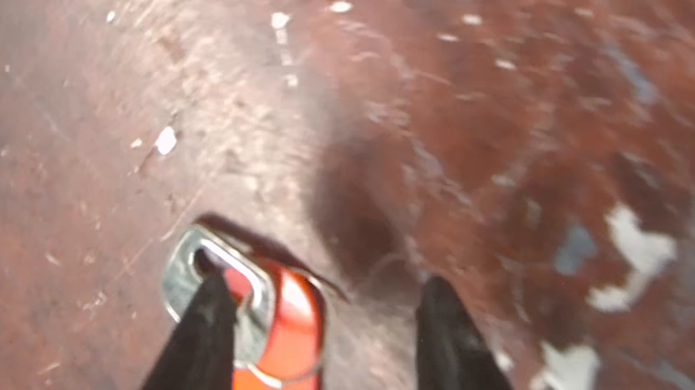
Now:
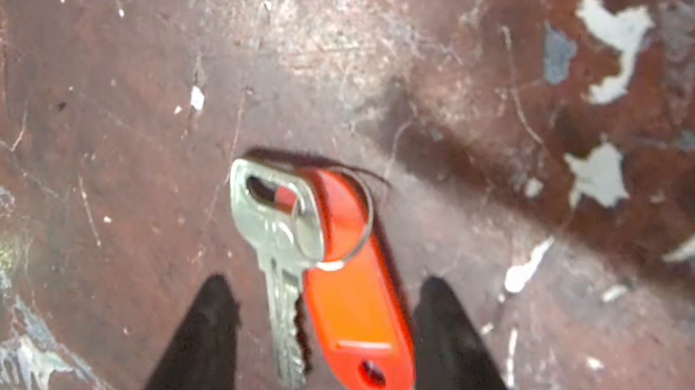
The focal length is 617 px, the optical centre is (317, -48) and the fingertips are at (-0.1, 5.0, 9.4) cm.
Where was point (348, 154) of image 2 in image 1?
[319, 261]
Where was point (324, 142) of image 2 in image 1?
[296, 239]
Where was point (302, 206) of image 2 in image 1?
[255, 298]
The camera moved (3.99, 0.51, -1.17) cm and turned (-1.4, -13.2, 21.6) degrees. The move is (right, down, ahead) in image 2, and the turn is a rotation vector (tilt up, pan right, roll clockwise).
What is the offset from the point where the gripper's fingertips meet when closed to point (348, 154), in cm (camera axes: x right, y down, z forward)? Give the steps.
In image 1: (319, 261)
Lens distortion: small
With the camera's turn undone = (319, 261) rotated by (1.4, 13.2, -21.6) degrees = (577, 207)
Disparity in x = 577 - 348 = 229 px
Pixels from centre = 577 - 317 = 260 px
Depth = (focal length · move right - pixels from centre · move ahead) / disparity = (617 · 3.99 - 260 · (-1.17)) / 229 = (2461.83 - (-304.2)) / 229 = 2766.03 / 229 = 12.1 cm
Right of the camera ≈ 0.6 cm
Down from the camera ≈ 3.7 cm
From the fingertips = (right, down, depth) - fingertips = (0.6, 3.7, 12.1) - (-0.1, 5.0, 9.4) = (0.7, -1.3, 2.7) cm
Would closing now pinch that exact spot? no
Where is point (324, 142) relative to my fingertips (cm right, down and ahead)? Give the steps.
In image 1: (296, 239)
Lens distortion: small
With the camera's turn undone = (296, 239) rotated by (1.4, 13.2, -21.6) degrees = (545, 192)
Disparity in x = 545 - 324 = 221 px
Pixels from centre = 545 - 317 = 228 px
Depth = (focal length · move right - pixels from centre · move ahead) / disparity = (617 · 3.99 - 228 · (-1.17)) / 221 = (2461.83 - (-266.76)) / 221 = 2728.59 / 221 = 12.3 cm
Right of the camera ≈ 0.1 cm
Down from the camera ≈ 3.6 cm
From the fingertips = (right, down, depth) - fingertips = (0.1, 3.6, 12.3) - (-0.1, 5.0, 9.4) = (0.2, -1.4, 2.9) cm
Would closing now pinch that exact spot? no
